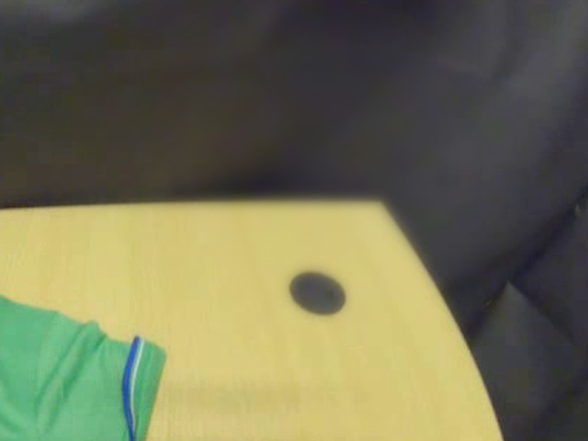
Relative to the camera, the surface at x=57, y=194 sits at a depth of 431 mm.
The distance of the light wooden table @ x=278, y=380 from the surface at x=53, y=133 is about 322 mm.
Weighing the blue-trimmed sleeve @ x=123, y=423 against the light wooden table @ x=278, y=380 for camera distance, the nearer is the blue-trimmed sleeve.
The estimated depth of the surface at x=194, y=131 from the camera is 441 mm.
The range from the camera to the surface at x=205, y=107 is 427 mm.
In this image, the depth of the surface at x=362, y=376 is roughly 363 mm.
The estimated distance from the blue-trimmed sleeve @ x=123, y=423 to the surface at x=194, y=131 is 310 mm.
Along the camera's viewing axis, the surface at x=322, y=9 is 392 mm out.
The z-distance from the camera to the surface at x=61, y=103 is 367 mm.
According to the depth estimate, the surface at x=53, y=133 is 384 mm from the camera.
